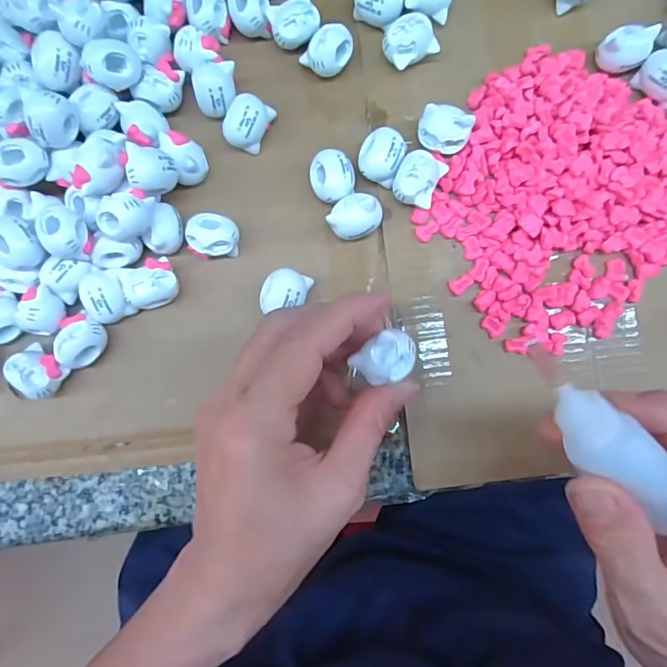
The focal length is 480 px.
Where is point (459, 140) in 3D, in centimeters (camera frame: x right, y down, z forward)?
(6.3, -9.6, 24.1)

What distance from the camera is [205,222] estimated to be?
0.787 ft

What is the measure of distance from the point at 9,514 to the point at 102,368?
90 millimetres

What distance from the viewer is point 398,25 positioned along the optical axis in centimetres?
24.3

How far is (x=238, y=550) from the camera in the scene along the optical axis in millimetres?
175

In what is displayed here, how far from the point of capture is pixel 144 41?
0.245m

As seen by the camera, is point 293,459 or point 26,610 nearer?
point 293,459

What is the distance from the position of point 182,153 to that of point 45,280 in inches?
3.63

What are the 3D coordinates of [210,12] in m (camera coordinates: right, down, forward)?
(-0.063, -0.164, 0.249)

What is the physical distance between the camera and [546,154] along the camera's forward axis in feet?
0.786

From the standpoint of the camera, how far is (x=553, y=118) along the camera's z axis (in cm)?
24.3

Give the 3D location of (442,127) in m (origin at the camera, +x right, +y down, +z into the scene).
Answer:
(0.054, -0.102, 0.239)

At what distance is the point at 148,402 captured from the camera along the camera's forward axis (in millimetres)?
252

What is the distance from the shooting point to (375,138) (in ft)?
0.783

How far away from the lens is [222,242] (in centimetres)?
24.0

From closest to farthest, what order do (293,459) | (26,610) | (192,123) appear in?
(293,459) → (192,123) → (26,610)

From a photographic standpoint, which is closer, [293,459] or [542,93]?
[293,459]

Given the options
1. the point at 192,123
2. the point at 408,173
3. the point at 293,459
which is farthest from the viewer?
the point at 192,123

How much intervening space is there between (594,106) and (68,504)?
1.098 feet

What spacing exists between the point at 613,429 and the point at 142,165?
8.61 inches

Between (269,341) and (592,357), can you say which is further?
(592,357)

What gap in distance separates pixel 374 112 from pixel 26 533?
0.287 meters

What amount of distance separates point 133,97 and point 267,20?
0.261 ft
